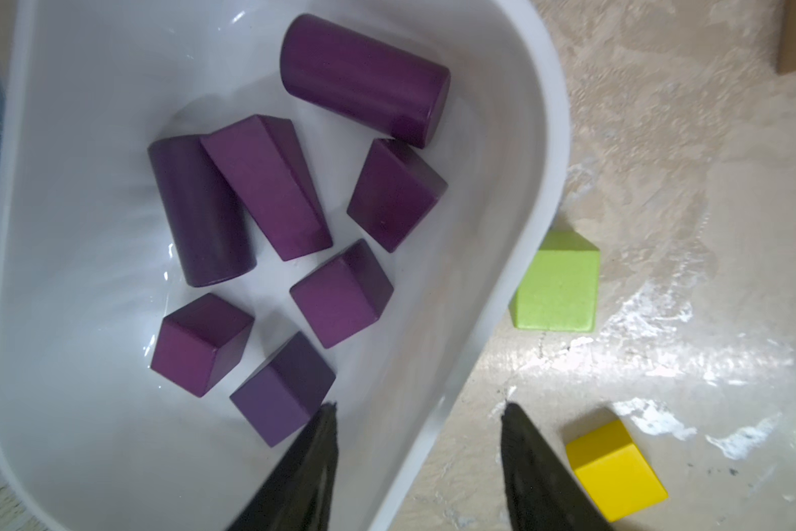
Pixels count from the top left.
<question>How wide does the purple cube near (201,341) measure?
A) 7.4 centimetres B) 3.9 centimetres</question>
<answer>B</answer>
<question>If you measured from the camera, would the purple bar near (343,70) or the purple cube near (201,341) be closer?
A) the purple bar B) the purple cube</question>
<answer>A</answer>
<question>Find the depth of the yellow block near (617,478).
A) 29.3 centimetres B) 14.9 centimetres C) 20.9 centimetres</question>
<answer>B</answer>
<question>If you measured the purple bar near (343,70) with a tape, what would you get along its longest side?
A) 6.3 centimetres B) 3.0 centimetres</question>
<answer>A</answer>
